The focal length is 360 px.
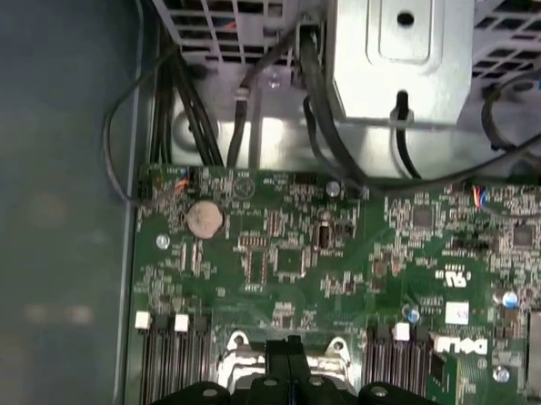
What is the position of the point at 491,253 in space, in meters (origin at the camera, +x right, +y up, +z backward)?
(0.125, -0.029, -0.205)

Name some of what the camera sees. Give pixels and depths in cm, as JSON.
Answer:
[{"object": "round coin battery", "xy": [205, 219], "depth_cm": 19.8}, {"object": "green motherboard", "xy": [340, 250], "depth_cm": 20.4}]

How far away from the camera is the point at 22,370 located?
0.11 meters

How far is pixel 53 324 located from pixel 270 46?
162 millimetres

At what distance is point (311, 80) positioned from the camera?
0.449 feet

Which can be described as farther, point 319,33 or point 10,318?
point 319,33

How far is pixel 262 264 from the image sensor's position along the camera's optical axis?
8.00 inches

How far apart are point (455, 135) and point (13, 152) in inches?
8.80

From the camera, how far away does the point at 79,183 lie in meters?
0.14

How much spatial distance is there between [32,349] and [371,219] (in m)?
0.17

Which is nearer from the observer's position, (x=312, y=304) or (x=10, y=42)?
(x=10, y=42)

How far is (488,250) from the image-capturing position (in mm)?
204

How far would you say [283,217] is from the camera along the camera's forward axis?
20.5 cm

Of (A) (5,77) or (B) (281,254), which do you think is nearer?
(A) (5,77)

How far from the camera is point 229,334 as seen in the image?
20.1cm

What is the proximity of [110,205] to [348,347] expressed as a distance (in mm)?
148

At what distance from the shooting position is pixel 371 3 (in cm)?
12.6

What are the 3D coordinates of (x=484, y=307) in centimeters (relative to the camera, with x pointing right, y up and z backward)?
(12.1, -5.9, -20.4)
